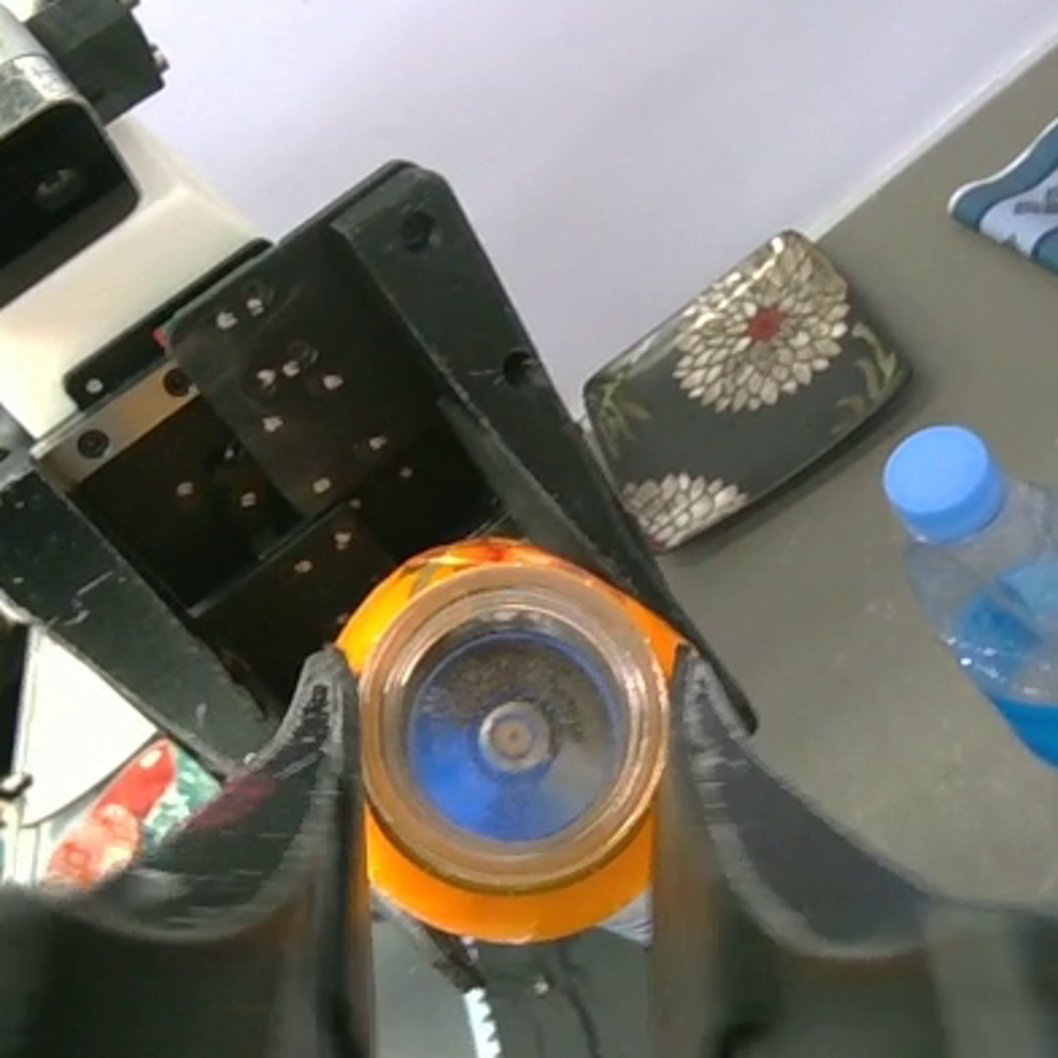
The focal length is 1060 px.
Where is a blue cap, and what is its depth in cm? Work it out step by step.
Location: (945, 484)
Opposite edges: (912, 434), (974, 533)
Size in pixels = sqrt((974 - 912)^2 + (533 - 434)^2) = 117 px
True size: about 3.6 cm
Depth = focal length * true size / size in pixels = 1060 * 3.6 / 117 = 32.6 cm
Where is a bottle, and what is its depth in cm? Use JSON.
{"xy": [1016, 584], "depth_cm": 34.1}
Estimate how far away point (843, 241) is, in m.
0.726
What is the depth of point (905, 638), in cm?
54.7
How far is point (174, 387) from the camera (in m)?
0.203
